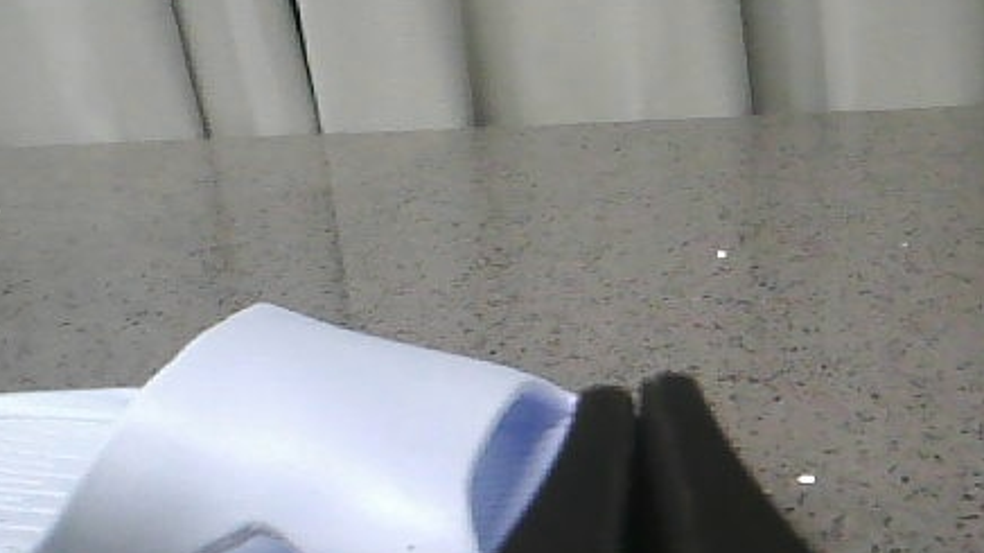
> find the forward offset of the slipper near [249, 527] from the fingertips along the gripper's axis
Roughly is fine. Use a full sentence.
The forward distance from the fingertips along the gripper's pointing direction to the slipper near [249, 527] is 9 centimeters.
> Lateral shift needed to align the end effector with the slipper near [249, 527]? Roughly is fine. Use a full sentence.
Seen from the wrist camera, the slipper near [249, 527] is offset from the fingertips by 8 centimeters to the left.
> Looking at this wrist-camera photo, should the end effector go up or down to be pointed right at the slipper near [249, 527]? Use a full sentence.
To face the slipper near [249, 527] head-on, the arm should shift in its camera frame down.
